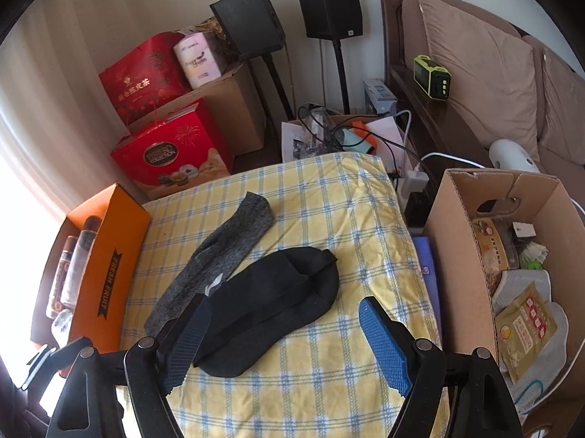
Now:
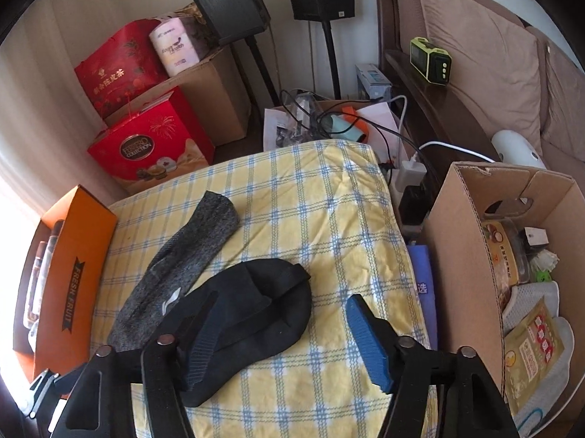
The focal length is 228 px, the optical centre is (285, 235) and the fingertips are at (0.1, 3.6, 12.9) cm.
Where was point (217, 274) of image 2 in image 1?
[257, 260]
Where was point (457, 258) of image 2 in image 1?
[453, 248]
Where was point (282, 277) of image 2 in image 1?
[315, 259]
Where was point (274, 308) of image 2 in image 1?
[310, 282]
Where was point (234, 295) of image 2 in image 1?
[275, 275]
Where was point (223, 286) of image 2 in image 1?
[265, 269]
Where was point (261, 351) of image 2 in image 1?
[299, 320]
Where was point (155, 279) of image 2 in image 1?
[198, 266]
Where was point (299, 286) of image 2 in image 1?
[329, 266]
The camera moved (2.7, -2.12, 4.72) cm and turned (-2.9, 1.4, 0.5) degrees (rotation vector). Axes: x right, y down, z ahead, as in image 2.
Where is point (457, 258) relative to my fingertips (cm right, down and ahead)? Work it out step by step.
Same point in image 1: (453, 248)
Lens distortion: too large to triangulate
Depth ≈ 14.5 cm
Right of the camera ≈ 13.9 cm
Down from the camera ≈ 1.9 cm
From the fingertips = (right, down, depth) − fingertips = (13.9, 1.9, 14.5) − (0.1, 3.6, 12.9) = (13.8, -1.7, 1.6) cm
Would the fingertips close on that exact spot? no
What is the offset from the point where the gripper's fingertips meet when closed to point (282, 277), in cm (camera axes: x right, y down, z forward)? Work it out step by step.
Same point in image 1: (315, 259)
Lens distortion: small
Corrected for the turn = (315, 259) rotated by (2.9, -1.4, -0.5) degrees = (309, 247)
Disparity in y = 247 − 277 = -30 px
Pixels from centre = 247 − 235 = 12 px
Depth = (focal length × move down − pixels from centre × move ahead) ÷ disparity = (228 × (-2.12) − 12 × 4.72) ÷ (-30) = (-483.36 − 56.64) ÷ (-30) = -540 ÷ (-30) = 18.0 cm
Right of the camera = (x − centre x) × depth ÷ focal length = (282 − 285) × 18.0 ÷ 228 = -0.2 cm
Down from the camera = (y − centre y) × depth ÷ focal length = (277 − 235) × 18.0 ÷ 228 = 3.3 cm
From the fingertips = (right, down, depth) − fingertips = (-0.2, 3.3, 18.0) − (0.1, 3.6, 12.9) = (-0.3, -0.3, 5.1) cm
Would the fingertips close on that exact spot? no
